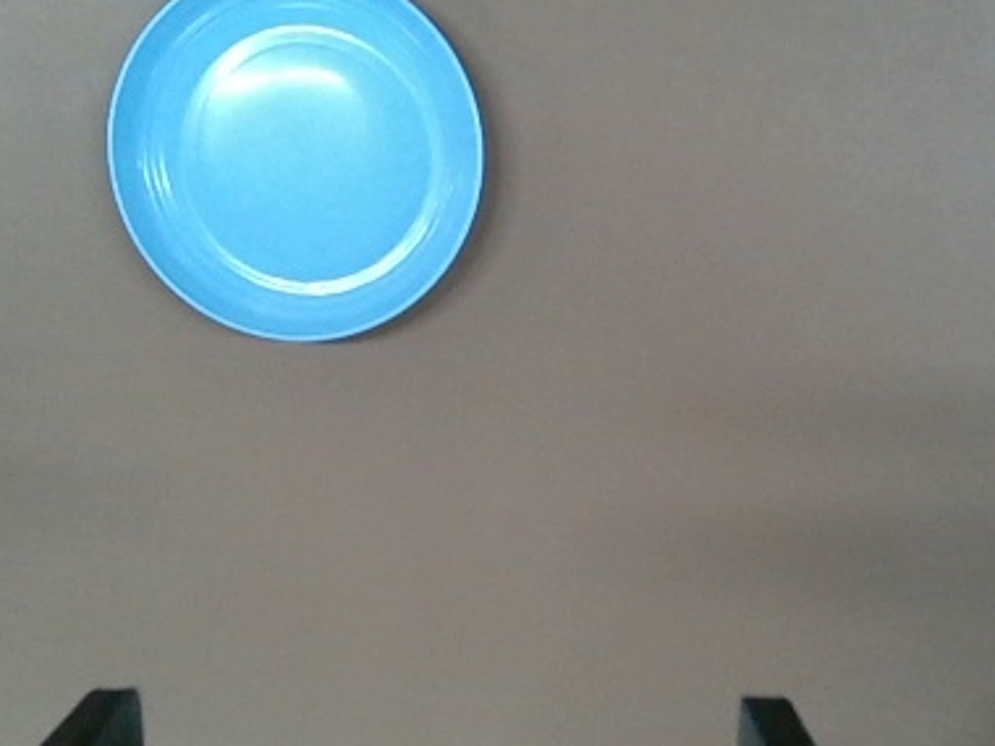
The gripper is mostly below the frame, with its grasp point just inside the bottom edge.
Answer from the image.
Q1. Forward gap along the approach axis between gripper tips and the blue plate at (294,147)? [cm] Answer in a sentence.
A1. The approach-axis offset between the TCP and the blue plate at (294,147) is 40.3 cm.

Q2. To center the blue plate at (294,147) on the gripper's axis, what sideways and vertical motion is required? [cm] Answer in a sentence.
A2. Before approaching the blue plate at (294,147), the arm must first move 10.6 cm left and 12.5 cm up.

